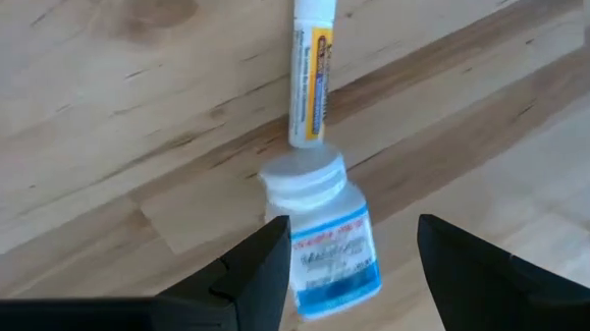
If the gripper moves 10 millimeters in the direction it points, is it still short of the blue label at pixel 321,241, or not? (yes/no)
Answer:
yes
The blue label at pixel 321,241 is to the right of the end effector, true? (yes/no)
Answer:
no
